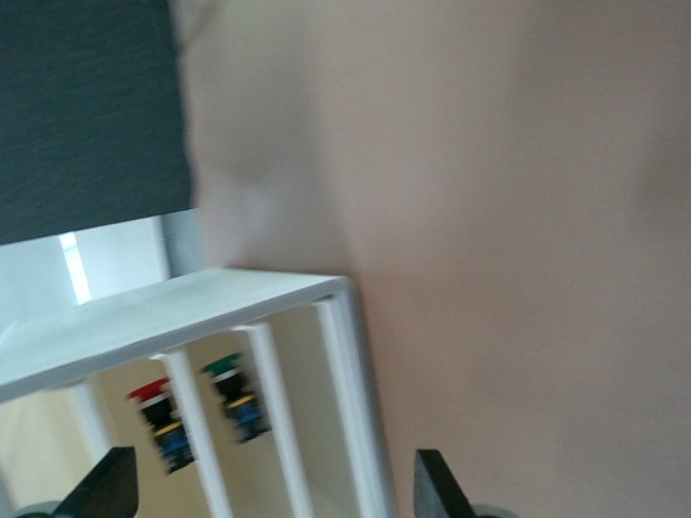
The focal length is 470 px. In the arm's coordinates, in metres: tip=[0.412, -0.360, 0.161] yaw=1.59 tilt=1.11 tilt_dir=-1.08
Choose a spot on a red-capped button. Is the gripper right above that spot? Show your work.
Red-capped button: pixel (159, 422)
Spot straight below the gripper: (574, 336)
Offset right in the picture: about -0.217 m
Offset up in the picture: about -0.150 m
Picture right, in the arm's axes = (cos(yaw), sin(yaw)) = (cos(1.59), sin(1.59)) = (-0.019, 1.000)
Picture up, in the arm's axes = (-sin(yaw), cos(yaw)) = (-1.000, -0.019)
Move = offset right * picture right + offset up * picture up = -0.217 * (-0.019, 1.000) + (-0.150) * (-1.000, -0.019) = (0.154, -0.214) m
New position = tip + move = (0.412, -0.360) + (0.154, -0.214) = (0.566, -0.574) m
Distance to move = sqrt(0.154^2 + (-0.214)^2) = 0.264 m
Lined up (within 0.02 m)? 0.264 >= 0.02, so no
